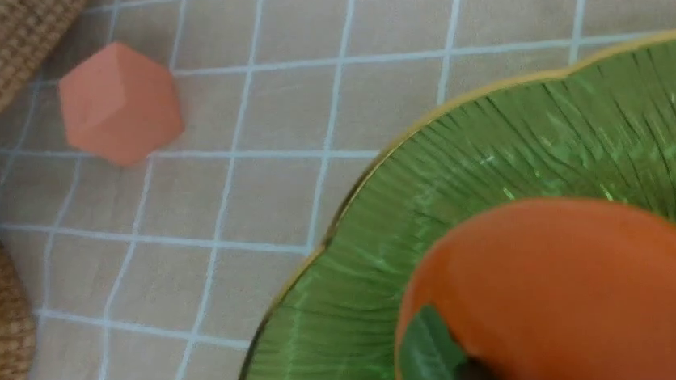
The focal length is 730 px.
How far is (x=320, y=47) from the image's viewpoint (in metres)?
0.324

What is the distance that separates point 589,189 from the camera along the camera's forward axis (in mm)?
227

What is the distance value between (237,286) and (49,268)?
0.119 m

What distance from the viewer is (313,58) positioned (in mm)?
325

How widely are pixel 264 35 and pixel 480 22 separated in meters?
0.106

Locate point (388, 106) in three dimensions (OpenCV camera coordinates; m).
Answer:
(0.020, -0.033, 0.296)

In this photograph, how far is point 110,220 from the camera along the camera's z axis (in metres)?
0.361

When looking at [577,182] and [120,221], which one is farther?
[120,221]

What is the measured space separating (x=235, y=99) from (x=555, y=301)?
0.258m

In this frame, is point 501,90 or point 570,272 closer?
point 570,272

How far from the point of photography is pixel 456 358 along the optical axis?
112 mm

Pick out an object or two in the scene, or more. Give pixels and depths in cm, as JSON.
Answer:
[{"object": "persimmon", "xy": [614, 359], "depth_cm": 9.3}]

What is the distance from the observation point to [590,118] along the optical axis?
218 mm

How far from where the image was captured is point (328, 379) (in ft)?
0.816

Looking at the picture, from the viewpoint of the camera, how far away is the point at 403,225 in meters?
0.245

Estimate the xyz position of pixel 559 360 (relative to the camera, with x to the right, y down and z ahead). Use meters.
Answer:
(0.030, 0.023, 0.096)

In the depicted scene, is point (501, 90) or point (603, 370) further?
point (501, 90)

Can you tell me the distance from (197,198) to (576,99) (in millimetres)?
181
